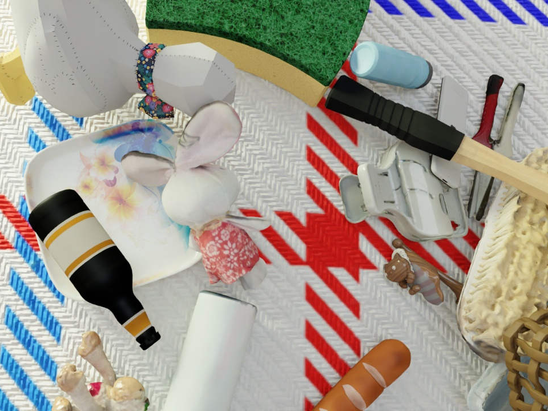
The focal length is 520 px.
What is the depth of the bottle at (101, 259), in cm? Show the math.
Endpoints: (45, 199), (152, 344)
Real size ≈ 18.7 cm
Size in pixels = sqrt((152 - 45)^2 + (344 - 199)^2) = 180 px
Depth = focal length * real size / size in pixels = 520 * 18.7 / 180 = 54.0 cm
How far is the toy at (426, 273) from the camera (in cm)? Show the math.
Endpoints: (391, 255), (457, 302)
Real size ≈ 9.2 cm
Size in pixels = sqrt((457 - 391)^2 + (302 - 255)^2) = 81 px
Depth = focal length * real size / size in pixels = 520 * 9.2 / 81 = 59.1 cm
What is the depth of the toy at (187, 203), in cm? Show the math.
Endpoints: (178, 140), (264, 279)
Real size ≈ 16.9 cm
Size in pixels = sqrt((264 - 178)^2 + (279 - 140)^2) = 163 px
Depth = focal length * real size / size in pixels = 520 * 16.9 / 163 = 53.9 cm
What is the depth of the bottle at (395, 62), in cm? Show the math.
Endpoints: (349, 56), (432, 75)
Real size ≈ 10.0 cm
Size in pixels = sqrt((432 - 349)^2 + (75 - 56)^2) = 85 px
Depth = focal length * real size / size in pixels = 520 * 10.0 / 85 = 61.2 cm
